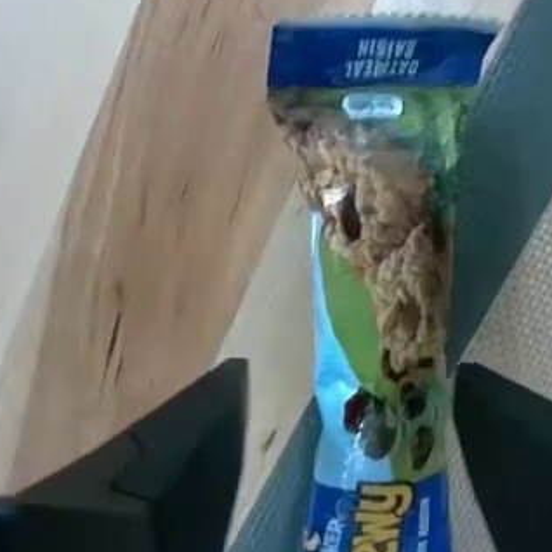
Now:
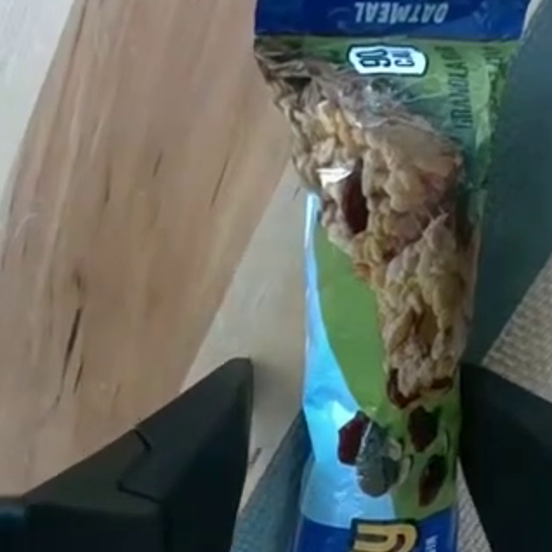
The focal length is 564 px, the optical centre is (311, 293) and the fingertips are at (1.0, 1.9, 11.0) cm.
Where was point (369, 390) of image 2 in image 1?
[367, 369]
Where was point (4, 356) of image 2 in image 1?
[55, 356]
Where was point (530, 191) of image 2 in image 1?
[499, 209]
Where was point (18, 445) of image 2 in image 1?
[66, 434]
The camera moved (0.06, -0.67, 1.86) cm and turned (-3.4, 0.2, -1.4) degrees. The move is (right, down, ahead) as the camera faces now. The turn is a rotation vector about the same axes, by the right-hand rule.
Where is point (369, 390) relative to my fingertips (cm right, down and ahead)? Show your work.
Match in image 1: (367, 369)
Lens distortion: small
Corrected for the turn = (367, 369) rotated by (3.4, -0.2, 1.4) degrees = (363, 336)
Parallax in y = 336 - 390 = -54 px
Pixels from centre = 336 - 293 = 43 px
Depth = (focal length * move down - pixels from centre * move ahead) / parallax = (564 * (-0.67) - 43 * 1.86) / (-54) = (-377.88 - 79.98) / (-54) = -457.86 / (-54) = 8.5 cm
Right of the camera = (x - centre x) * depth / focal length = (369 - 311) * 8.5 / 564 = 0.9 cm
Down from the camera = (y - centre y) * depth / focal length = (390 - 293) * 8.5 / 564 = 1.5 cm
Offset = (right, down, depth) - fingertips = (0.9, 1.5, 8.5) - (1.0, 1.9, 11.0) = (-0.1, -0.4, -2.5) cm
Is that point where the fingertips would close? maybe
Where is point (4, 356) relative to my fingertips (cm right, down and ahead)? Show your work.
Match in image 1: (55, 356)
Lens distortion: small
Corrected for the turn = (55, 356) rotated by (3.4, -0.2, 1.4) degrees = (53, 316)
Parallax in x = 53 - 4 = 49 px
Pixels from centre = 53 - 311 = -258 px
Depth = (focal length * move right - pixels from centre * move ahead) / parallax = (564 * 0.06 - (-258) * 1.86) / 49 = (33.84 - (-479.88)) / 49 = 513.72 / 49 = 10.5 cm
Right of the camera = (x - centre x) * depth / focal length = (4 - 311) * 10.5 / 564 = -5.7 cm
Down from the camera = (y - centre y) * depth / focal length = (356 - 293) * 10.5 / 564 = 1.2 cm
Offset = (right, down, depth) - fingertips = (-5.7, 1.2, 10.5) - (1.0, 1.9, 11.0) = (-6.7, -0.7, -0.5) cm
Is that point where the fingertips would close? no
